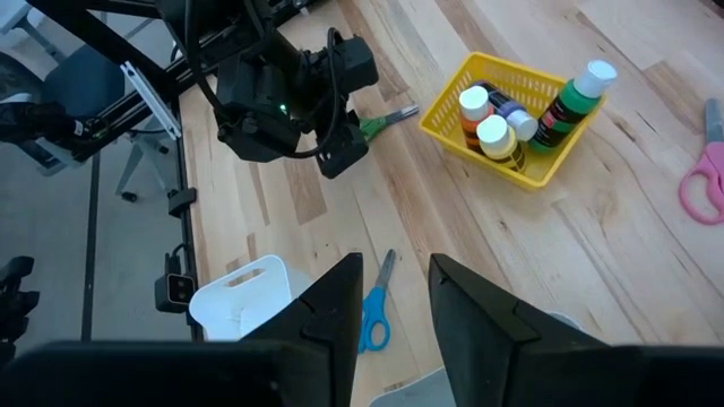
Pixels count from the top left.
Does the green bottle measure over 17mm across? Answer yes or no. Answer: Yes
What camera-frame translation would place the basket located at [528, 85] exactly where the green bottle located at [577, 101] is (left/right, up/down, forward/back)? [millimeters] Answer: 16mm to the right; 35mm down; 63mm back
